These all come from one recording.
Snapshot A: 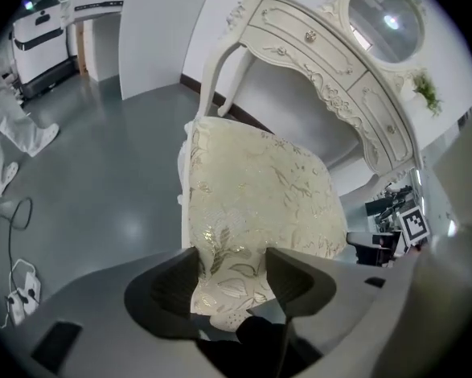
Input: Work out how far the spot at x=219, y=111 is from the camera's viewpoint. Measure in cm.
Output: 75.0 centimeters
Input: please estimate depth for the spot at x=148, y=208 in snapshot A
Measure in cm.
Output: 44.0 centimeters
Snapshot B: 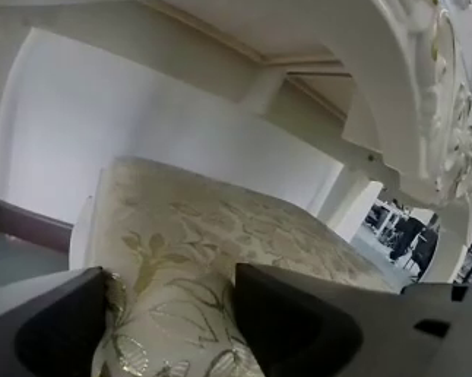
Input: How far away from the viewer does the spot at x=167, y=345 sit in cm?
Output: 6.7 centimeters
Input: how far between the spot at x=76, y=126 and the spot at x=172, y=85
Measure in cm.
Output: 23.9 centimeters
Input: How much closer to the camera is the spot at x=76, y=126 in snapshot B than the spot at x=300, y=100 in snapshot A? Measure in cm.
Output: 18.0 centimeters
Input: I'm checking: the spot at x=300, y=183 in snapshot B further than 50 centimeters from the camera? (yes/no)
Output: yes
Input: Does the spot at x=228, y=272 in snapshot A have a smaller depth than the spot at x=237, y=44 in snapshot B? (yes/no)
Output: yes
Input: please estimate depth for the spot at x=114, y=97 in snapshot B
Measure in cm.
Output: 39.5 centimeters
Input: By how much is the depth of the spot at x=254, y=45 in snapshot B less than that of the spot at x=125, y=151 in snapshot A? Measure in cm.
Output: 15.2 centimeters
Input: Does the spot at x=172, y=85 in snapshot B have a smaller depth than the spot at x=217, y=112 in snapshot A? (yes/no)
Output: yes
